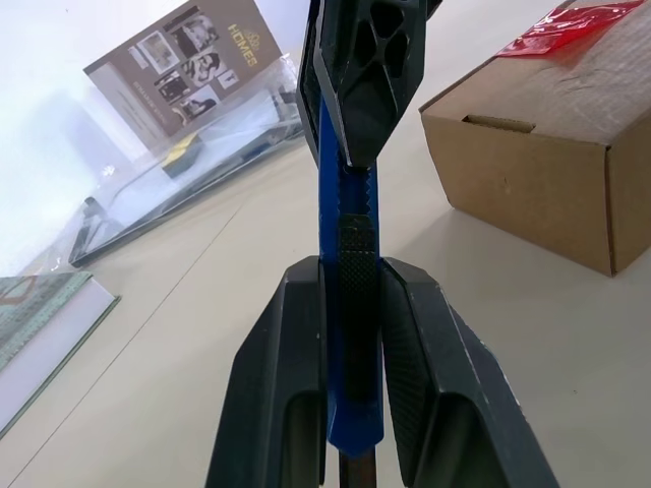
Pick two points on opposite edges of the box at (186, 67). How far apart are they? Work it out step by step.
True size: about 26.4 cm
Edges: (119, 112), (262, 19)
Apparent size = sqrt((262 - 119)^2 + (112 - 19)^2) = 171 px
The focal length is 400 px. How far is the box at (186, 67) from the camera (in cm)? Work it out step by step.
Depth = focal length * true size / apparent size = 400 * 26.4 / 171 = 61.8 cm
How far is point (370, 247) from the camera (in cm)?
9.2
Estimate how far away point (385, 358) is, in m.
0.083
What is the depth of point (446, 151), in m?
0.183
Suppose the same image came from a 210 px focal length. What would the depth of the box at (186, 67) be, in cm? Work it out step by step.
Depth = focal length * true size / apparent size = 210 * 26.4 / 171 = 32.4 cm
